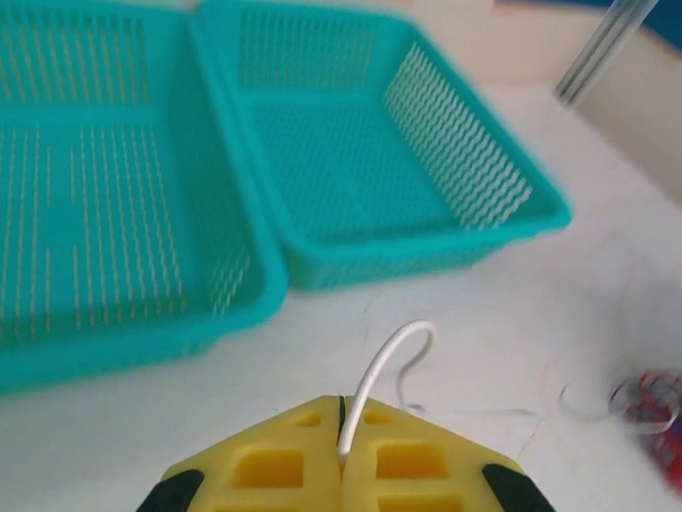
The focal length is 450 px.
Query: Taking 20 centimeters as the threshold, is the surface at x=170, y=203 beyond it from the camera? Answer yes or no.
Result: Yes.
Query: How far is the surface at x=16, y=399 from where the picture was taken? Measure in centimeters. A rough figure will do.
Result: About 27 centimeters.
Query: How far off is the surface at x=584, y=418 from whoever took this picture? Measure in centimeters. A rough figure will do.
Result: About 38 centimeters.
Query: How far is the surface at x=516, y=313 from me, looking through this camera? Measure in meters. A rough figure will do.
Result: About 0.43 meters.
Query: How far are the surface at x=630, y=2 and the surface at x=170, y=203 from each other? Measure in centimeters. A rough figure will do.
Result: About 76 centimeters.
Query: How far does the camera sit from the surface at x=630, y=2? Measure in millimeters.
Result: About 698 millimeters.
